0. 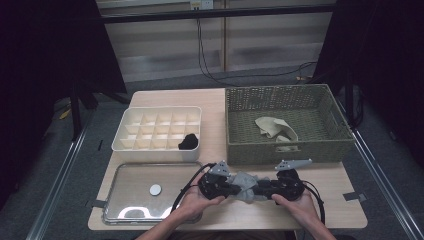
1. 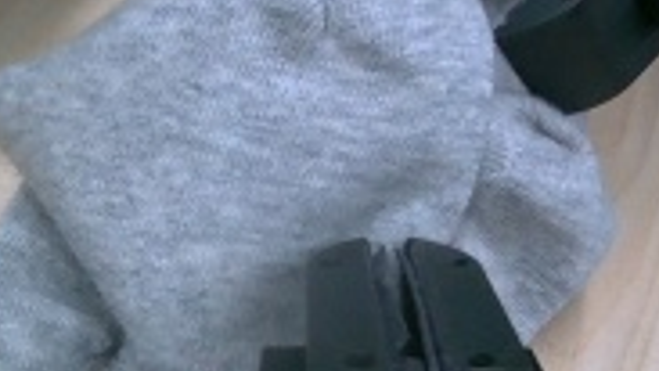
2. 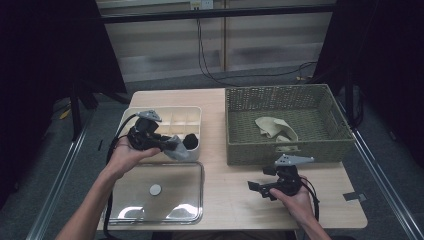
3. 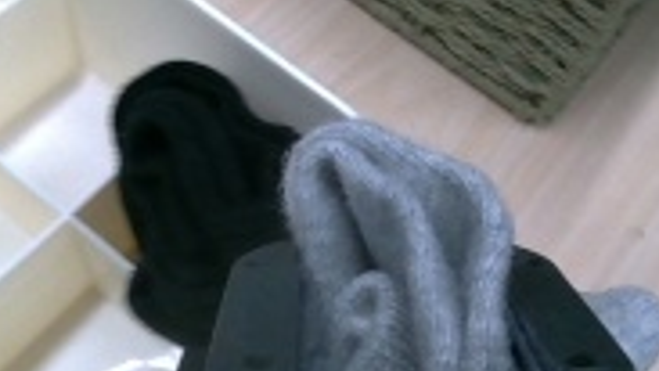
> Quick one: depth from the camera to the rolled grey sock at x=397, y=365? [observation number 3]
Looking through the camera, the rolled grey sock at x=397, y=365 is about 8.3cm away.
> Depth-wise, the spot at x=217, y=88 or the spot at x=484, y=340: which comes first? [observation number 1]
Looking at the spot at x=217, y=88 and the spot at x=484, y=340, what sits nearer the lens is the spot at x=484, y=340.
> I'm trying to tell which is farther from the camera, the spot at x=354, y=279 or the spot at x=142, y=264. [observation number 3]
Of the spot at x=354, y=279 and the spot at x=142, y=264, the more distant from the viewpoint is the spot at x=142, y=264.
